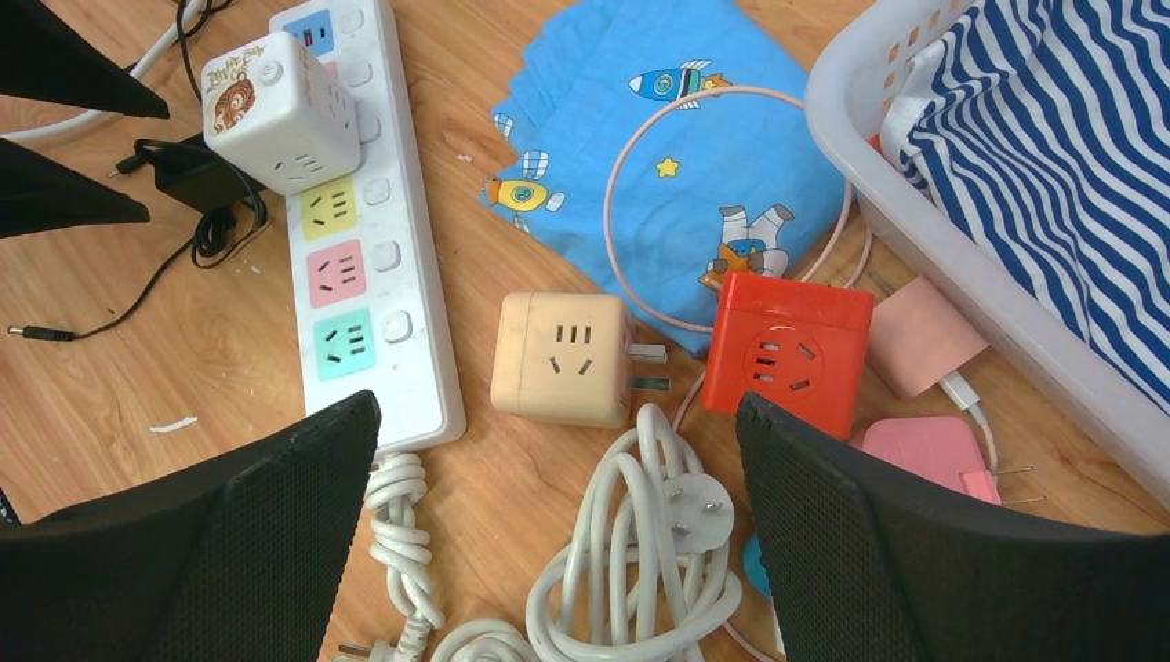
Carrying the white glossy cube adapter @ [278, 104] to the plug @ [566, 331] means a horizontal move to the right in the frame.
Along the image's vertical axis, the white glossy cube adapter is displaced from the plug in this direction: up.
